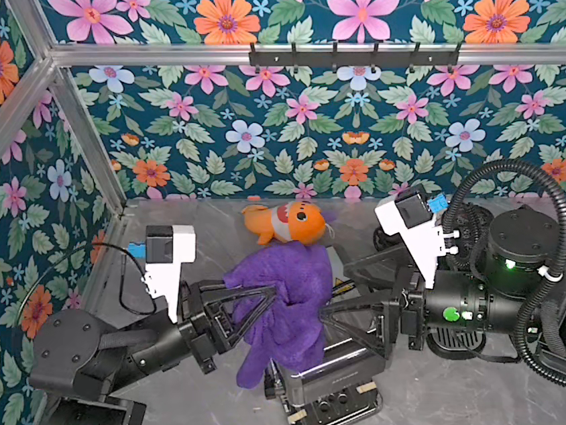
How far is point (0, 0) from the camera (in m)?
0.838
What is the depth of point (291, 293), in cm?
52.3
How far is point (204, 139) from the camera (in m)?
1.126
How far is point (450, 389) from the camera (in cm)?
93.0
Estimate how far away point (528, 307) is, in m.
0.412
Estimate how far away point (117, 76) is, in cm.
100.0
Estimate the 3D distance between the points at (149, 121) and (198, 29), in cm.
25.8
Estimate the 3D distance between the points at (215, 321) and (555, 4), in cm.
83.5
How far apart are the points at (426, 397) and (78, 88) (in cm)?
93.6
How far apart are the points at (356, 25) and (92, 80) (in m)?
0.548
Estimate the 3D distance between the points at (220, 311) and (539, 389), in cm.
69.1
